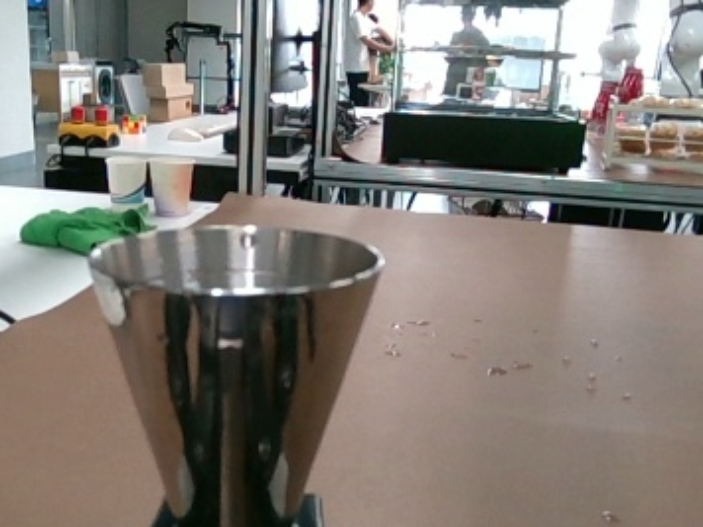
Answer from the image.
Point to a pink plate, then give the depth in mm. There isn't a pink plate in this view.
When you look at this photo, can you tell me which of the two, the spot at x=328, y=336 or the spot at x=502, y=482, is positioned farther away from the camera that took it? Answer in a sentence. My answer is the spot at x=502, y=482.
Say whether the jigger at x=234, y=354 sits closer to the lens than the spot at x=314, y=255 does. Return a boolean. True
